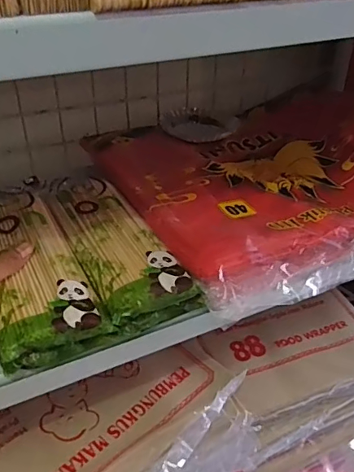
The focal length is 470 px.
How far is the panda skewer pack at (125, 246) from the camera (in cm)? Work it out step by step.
Opposite edges: (75, 177), (160, 324)
Physical size ≈ 17.3 cm
Size in the image = sqrt((160 - 75)^2 + (324 - 177)^2) = 170 px
Depth = focal length * physical size / size in the image = 470 * 17.3 / 170 = 47.8 cm
